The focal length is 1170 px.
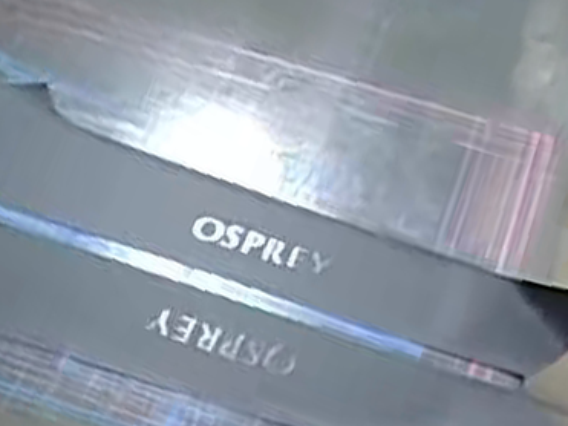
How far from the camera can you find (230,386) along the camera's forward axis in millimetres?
689

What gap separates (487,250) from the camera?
770 mm

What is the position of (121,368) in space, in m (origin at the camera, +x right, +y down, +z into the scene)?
(-0.096, 0.092, 0.688)

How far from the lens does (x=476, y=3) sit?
938 millimetres

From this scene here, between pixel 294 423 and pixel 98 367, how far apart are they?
120 mm

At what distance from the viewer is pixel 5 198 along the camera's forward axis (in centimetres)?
77.0

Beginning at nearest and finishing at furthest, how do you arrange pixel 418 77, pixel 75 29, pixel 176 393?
pixel 176 393, pixel 75 29, pixel 418 77

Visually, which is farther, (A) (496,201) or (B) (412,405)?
(A) (496,201)

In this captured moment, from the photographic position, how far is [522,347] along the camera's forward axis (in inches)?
28.82

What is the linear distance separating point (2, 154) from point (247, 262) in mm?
185

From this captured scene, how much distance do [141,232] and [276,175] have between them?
10.5 cm

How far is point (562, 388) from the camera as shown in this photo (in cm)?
71.8

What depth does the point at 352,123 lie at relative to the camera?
0.844m

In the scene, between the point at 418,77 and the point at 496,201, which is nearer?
the point at 496,201

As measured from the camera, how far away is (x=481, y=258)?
2.524 feet

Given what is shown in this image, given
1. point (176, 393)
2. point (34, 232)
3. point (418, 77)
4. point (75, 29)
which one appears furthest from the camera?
point (418, 77)

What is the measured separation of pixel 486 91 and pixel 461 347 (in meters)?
0.309

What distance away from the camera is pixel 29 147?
0.790m

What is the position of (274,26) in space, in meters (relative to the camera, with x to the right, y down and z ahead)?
(-0.008, -0.156, 0.991)

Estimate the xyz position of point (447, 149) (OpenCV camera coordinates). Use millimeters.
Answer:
(113, -44, 827)

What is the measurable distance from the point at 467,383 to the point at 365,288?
8.9 centimetres

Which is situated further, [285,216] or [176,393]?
[285,216]
